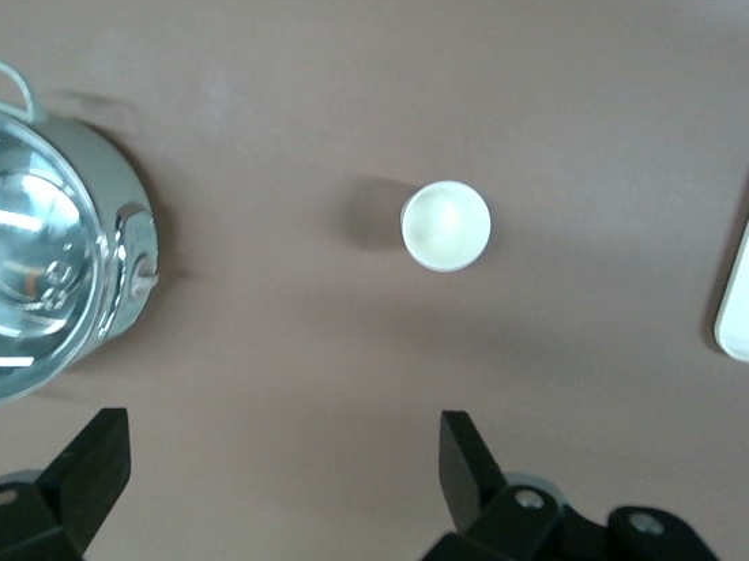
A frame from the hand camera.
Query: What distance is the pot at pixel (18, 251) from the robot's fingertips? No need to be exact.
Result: 17 inches
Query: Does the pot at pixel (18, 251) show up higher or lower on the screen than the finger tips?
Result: higher
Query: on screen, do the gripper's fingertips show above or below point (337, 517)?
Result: above
